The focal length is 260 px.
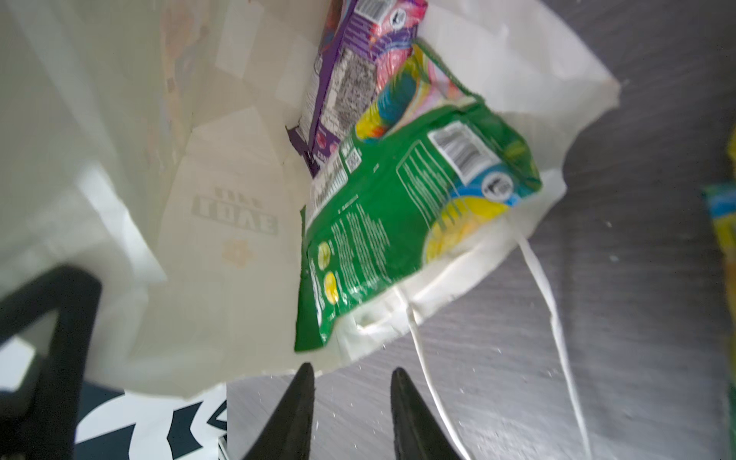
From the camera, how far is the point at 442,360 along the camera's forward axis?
17.6 cm

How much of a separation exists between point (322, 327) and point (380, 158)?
10.4cm

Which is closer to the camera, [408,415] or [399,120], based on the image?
[408,415]

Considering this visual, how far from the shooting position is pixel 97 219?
0.097 m

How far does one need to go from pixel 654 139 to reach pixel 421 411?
0.137 m

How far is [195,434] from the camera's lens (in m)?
0.606

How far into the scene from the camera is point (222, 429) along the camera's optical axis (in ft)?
2.102

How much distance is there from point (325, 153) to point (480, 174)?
0.154 metres

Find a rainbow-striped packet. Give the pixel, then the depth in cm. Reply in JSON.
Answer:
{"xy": [403, 91], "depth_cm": 15.6}

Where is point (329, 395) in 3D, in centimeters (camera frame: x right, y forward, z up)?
(-2.6, 27.8, -16.5)

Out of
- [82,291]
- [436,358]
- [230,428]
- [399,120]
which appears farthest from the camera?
[230,428]

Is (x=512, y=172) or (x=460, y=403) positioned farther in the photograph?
(x=460, y=403)

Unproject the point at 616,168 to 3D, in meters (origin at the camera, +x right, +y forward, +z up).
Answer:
(0.116, 0.113, 0.026)

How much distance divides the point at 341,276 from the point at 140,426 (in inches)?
27.29

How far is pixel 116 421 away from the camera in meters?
0.524

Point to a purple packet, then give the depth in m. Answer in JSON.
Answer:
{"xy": [346, 71], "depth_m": 0.204}

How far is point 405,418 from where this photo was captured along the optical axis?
6.8 cm

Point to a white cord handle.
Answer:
(555,320)

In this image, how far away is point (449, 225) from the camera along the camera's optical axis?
119 mm

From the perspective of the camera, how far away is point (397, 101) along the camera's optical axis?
157 mm
